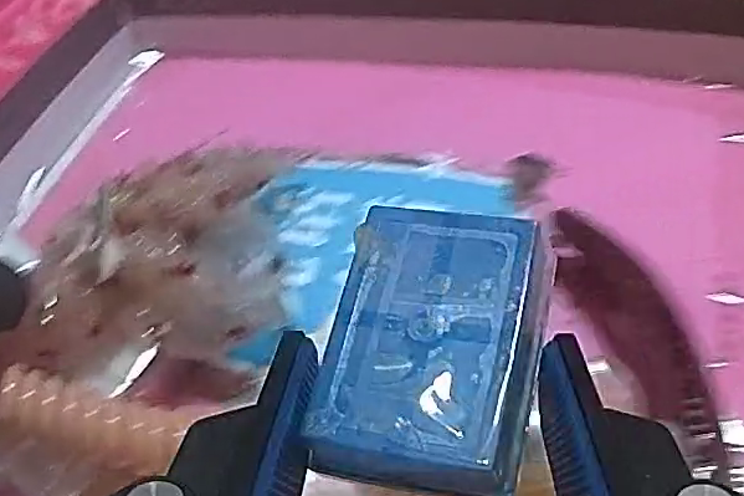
Query: In the image, to move the box at x=473, y=11 to the small blue packet, is the direction down or up? Answer in JSON.
Result: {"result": "down"}
Query: If the robot picked up the small blue packet and set it down at the box at x=473, y=11, would the object move farther from the camera or closer to the camera? Answer in JSON.
Result: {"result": "farther"}
Query: Does the small blue packet come in wider than 70 mm? Answer in JSON.
Result: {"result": false}
